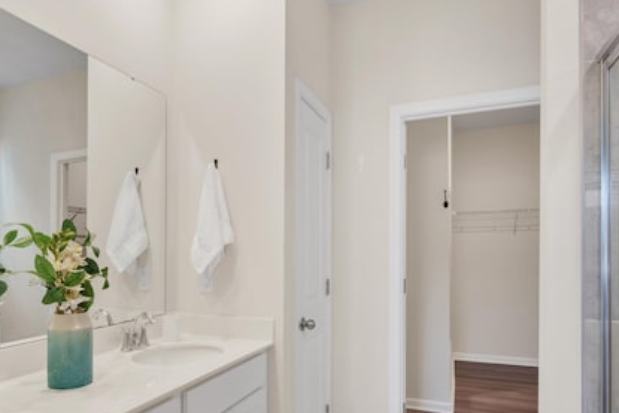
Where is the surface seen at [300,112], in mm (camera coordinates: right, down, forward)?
(-55, -457, 2282)

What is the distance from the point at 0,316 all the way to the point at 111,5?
136cm

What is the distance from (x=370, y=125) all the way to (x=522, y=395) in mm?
2830

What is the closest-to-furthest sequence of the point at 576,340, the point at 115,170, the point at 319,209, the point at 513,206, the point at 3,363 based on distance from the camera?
the point at 3,363 < the point at 576,340 < the point at 115,170 < the point at 319,209 < the point at 513,206

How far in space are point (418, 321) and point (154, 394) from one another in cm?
285

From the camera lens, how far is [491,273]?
511cm

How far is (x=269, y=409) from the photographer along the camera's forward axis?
1942mm

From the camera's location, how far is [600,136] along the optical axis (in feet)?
5.21

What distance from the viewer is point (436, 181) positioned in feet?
12.1

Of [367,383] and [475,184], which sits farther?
[475,184]

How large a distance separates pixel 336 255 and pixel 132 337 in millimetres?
1365

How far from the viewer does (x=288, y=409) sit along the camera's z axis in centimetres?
200

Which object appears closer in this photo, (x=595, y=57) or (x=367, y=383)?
(x=595, y=57)

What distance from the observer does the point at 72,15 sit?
1.73m

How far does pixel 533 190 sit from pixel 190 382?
4.60 metres

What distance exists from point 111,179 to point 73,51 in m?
0.52

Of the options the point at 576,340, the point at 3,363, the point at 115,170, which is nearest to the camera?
the point at 3,363

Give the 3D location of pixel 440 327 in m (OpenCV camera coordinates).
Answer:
(1.04, 0.98, 3.62)

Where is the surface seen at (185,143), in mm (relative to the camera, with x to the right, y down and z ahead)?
(-629, -309, 2237)

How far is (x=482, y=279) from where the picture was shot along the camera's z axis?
203 inches

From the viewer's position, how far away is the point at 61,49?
168 centimetres

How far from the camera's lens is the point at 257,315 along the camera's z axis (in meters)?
2.02
